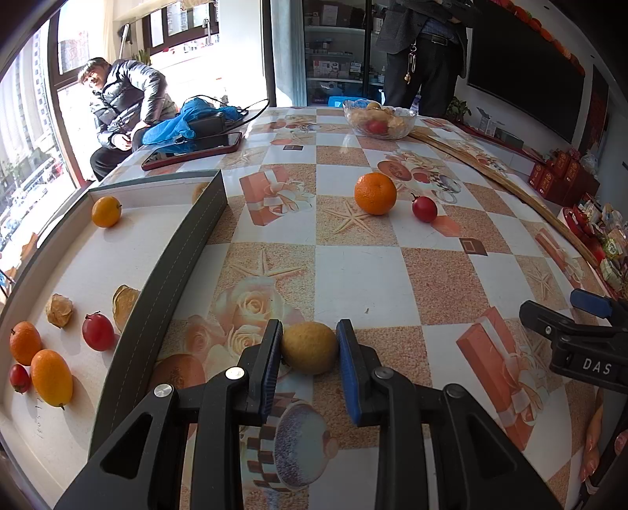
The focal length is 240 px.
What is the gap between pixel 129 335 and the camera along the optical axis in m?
0.09

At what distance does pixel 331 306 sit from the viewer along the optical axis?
0.14 metres

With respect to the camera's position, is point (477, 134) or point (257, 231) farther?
point (477, 134)

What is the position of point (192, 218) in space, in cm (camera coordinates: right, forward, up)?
(-7.9, 14.9, 3.3)

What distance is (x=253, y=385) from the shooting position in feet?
0.24

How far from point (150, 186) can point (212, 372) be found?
196 millimetres

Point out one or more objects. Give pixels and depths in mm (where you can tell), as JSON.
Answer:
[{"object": "small red fruit", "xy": [424, 209], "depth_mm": 186}, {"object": "small yellow-brown fruit", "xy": [309, 347], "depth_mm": 103}, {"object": "flat tray", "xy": [185, 251], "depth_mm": 143}, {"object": "glass bowl", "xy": [379, 118]}]

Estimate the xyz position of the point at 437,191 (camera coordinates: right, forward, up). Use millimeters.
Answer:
(142, 231, 84)

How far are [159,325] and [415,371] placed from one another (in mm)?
144

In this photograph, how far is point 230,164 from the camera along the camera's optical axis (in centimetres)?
26.9

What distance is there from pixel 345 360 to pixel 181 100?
5.875ft

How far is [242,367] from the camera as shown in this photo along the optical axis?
85 millimetres

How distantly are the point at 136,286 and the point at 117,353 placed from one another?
79 mm

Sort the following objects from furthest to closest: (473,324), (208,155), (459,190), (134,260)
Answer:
1. (208,155)
2. (459,190)
3. (134,260)
4. (473,324)

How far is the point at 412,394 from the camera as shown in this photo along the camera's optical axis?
0.06 metres

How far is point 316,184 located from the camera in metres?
0.23

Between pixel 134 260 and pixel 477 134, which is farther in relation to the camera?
pixel 477 134

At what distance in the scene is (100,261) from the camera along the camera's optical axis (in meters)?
0.16
